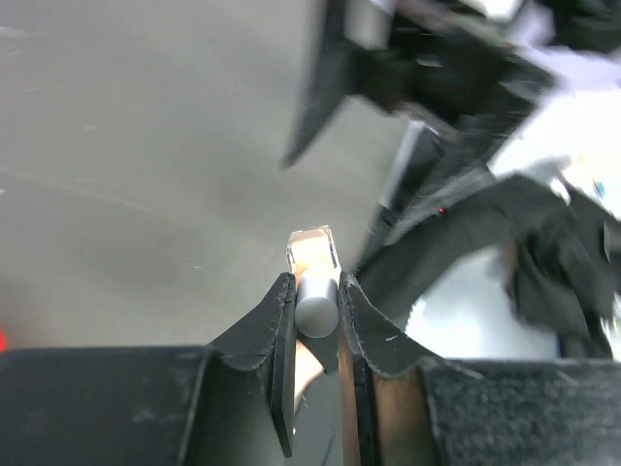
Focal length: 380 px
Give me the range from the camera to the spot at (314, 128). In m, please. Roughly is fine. It's roughly 0.27m from the lens.
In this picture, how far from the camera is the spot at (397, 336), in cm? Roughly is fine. Maybe 9cm.
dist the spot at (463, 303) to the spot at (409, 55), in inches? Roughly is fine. It's about 19in.
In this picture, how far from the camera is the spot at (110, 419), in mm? Depth: 31mm.
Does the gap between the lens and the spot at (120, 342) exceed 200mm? yes
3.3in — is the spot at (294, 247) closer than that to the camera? no
